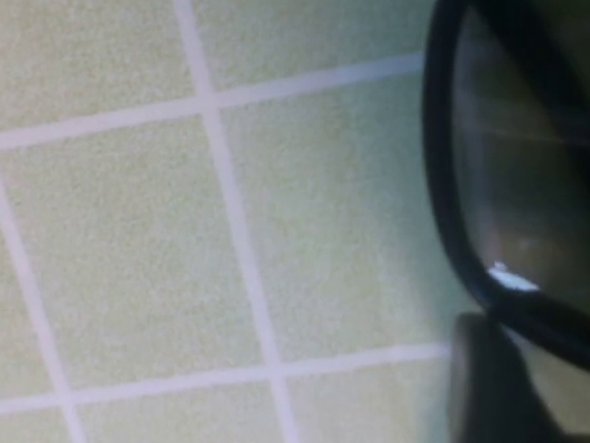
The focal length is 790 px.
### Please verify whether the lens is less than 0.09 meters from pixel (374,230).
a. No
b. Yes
a.

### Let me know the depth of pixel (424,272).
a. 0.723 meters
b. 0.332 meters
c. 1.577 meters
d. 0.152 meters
d.

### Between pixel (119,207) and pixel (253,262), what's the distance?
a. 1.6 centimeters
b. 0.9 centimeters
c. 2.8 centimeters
c.

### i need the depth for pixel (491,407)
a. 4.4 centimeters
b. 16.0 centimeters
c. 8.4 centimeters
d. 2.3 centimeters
c.

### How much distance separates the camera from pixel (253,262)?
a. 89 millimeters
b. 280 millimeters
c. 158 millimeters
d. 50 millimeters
c.

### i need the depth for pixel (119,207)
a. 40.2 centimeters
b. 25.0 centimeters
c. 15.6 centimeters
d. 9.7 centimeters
c.

